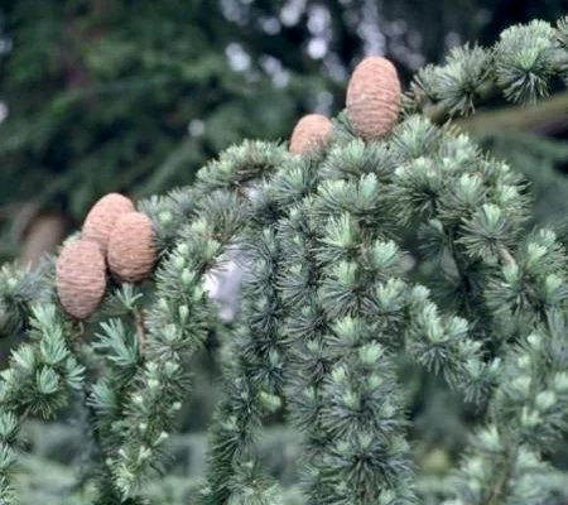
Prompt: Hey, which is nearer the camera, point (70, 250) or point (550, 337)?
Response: Point (550, 337).

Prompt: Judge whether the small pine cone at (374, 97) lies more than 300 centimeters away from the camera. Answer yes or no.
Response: No.

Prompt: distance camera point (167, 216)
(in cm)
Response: 164 centimeters.

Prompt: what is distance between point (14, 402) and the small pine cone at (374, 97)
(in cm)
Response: 42 centimeters.

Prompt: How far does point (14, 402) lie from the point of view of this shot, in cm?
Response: 151 centimeters.

